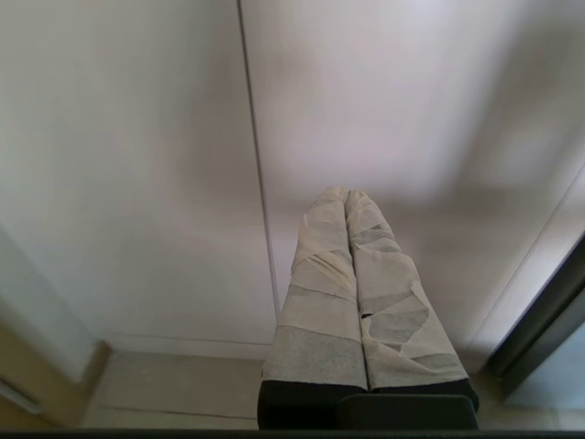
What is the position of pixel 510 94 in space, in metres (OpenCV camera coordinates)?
(0.268, -0.155, 0.477)

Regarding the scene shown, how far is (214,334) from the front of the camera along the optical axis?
1019mm

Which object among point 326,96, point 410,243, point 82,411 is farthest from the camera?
point 82,411

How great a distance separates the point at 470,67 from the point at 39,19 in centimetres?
49.3

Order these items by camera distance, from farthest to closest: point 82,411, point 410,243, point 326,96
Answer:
point 82,411
point 410,243
point 326,96

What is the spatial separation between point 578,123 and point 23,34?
68.7 cm

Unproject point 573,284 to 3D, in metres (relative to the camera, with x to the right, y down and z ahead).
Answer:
(0.528, 0.122, 0.719)

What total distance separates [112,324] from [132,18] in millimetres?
786

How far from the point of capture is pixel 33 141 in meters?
0.583

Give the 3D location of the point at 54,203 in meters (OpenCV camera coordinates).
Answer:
(-0.399, -0.028, 0.678)

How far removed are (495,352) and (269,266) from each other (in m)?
0.686

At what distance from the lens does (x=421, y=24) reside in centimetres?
42.7

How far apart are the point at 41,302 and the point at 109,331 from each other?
8.96 inches

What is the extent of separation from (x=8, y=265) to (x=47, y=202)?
179mm

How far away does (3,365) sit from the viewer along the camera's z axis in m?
0.750

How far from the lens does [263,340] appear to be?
100.8 centimetres

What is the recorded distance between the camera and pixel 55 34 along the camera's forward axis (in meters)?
0.465

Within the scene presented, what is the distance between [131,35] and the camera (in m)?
0.461

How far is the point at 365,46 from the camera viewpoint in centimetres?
44.9

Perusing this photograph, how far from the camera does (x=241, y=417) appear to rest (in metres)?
1.025

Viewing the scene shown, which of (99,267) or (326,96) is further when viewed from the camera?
(99,267)

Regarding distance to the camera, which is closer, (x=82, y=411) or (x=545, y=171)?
(x=545, y=171)

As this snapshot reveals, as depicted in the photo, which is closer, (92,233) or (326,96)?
(326,96)
